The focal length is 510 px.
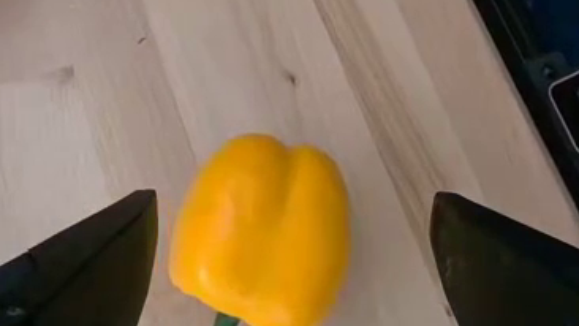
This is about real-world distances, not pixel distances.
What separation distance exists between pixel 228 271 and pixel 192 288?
18 mm

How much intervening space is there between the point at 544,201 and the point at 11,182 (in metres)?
0.281

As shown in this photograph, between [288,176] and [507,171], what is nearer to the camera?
[288,176]

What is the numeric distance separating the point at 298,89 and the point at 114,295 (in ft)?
0.688

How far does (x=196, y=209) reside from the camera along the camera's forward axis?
0.199 metres

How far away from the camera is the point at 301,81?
28.2cm

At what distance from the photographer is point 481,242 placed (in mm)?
90

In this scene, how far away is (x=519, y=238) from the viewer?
85 millimetres

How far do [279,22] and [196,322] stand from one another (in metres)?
0.165

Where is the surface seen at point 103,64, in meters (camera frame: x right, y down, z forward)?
(-0.101, -0.053, 0.267)

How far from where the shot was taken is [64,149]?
0.255 metres

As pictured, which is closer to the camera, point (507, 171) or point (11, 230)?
point (11, 230)

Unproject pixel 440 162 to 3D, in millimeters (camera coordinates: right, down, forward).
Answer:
(81, -1, 285)

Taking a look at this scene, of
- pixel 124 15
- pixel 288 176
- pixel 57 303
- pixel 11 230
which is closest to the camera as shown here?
pixel 57 303

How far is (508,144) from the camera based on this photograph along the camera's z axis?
29.3cm

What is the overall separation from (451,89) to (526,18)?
0.063m

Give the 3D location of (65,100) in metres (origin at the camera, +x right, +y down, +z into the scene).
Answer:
(-0.118, -0.033, 0.260)

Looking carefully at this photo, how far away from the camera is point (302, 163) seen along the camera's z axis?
21.0 cm

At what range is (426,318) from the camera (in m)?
0.268

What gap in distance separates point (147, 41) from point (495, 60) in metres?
0.200

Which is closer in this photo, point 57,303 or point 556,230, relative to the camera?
point 57,303

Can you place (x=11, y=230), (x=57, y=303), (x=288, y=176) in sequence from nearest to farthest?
(x=57, y=303)
(x=288, y=176)
(x=11, y=230)

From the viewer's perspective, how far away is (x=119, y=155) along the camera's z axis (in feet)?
0.849
